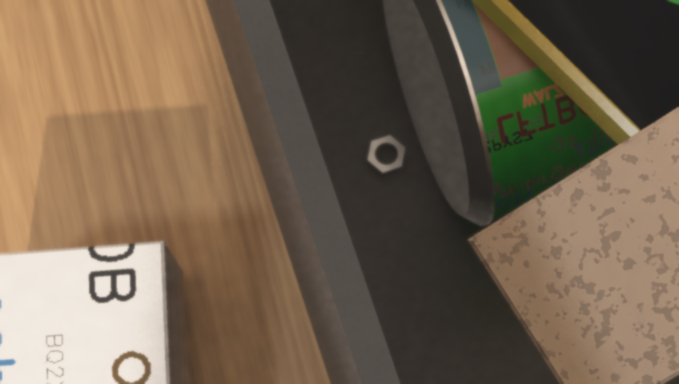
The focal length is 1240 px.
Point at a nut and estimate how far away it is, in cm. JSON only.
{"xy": [386, 144], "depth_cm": 35.1}
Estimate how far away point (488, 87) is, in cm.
28.3
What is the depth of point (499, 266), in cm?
22.7
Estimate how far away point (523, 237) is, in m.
0.226
